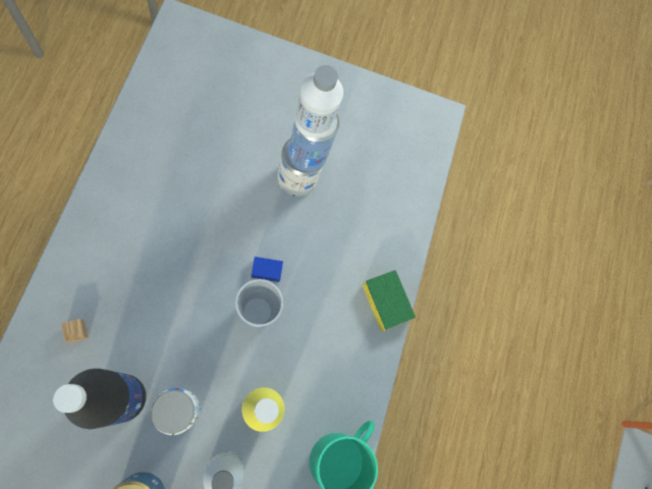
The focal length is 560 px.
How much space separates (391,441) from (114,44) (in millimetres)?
1523

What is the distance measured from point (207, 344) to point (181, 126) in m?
0.402

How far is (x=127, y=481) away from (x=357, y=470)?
1.177 feet

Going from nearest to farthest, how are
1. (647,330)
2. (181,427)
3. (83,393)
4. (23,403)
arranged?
(83,393), (181,427), (23,403), (647,330)

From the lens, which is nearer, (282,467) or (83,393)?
(83,393)

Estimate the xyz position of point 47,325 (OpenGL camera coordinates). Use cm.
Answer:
(-45.3, -13.2, -91.3)

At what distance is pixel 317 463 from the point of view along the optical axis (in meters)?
0.832

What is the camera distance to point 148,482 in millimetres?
804

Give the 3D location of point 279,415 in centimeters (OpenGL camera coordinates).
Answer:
(-6.4, -23.7, -78.0)

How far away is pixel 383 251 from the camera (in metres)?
1.034

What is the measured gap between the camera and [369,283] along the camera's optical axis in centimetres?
97.6

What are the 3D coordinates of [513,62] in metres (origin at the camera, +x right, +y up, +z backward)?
(0.686, 0.664, -2.054)

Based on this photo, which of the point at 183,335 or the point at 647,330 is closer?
the point at 183,335

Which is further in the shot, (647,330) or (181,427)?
(647,330)

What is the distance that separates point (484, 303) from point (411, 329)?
0.261m

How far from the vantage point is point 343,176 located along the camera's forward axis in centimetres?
106.1

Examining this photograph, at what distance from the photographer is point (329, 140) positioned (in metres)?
0.828

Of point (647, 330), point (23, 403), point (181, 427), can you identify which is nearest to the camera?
point (181, 427)

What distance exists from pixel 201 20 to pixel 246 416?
0.760 meters

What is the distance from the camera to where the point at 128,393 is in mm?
763

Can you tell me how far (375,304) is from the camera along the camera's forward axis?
969mm

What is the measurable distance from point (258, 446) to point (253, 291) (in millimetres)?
251

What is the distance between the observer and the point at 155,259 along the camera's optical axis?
967 millimetres
